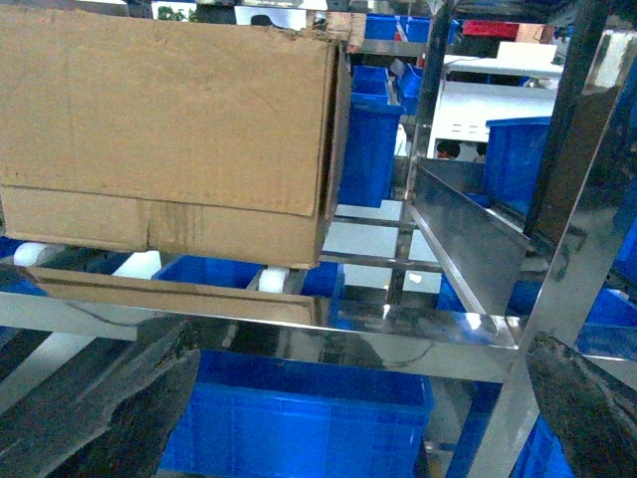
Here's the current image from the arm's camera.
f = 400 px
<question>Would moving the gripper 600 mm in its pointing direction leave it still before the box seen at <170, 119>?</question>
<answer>no</answer>
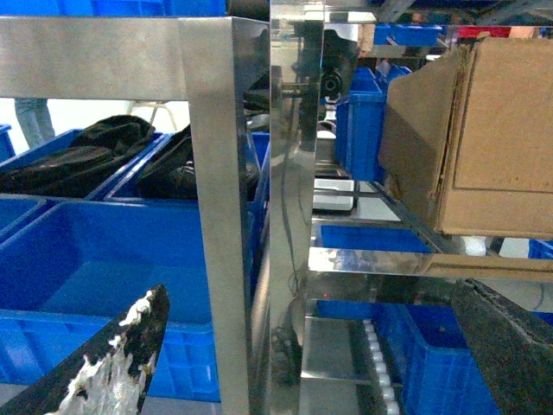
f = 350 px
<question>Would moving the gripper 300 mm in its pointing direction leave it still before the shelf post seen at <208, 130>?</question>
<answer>no</answer>
